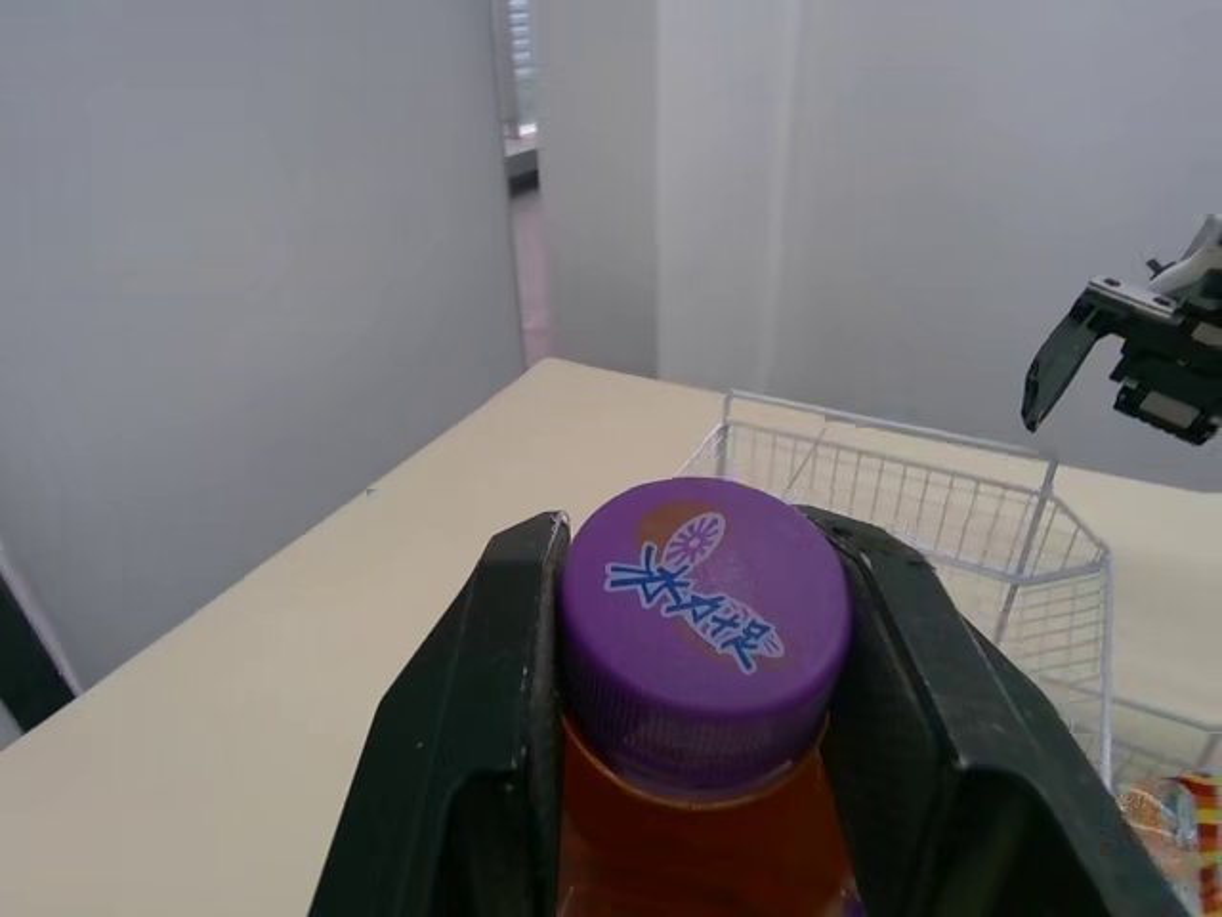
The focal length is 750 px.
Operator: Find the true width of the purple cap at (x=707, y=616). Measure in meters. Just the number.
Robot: 0.027
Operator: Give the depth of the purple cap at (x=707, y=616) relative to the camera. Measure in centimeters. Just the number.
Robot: 7.2
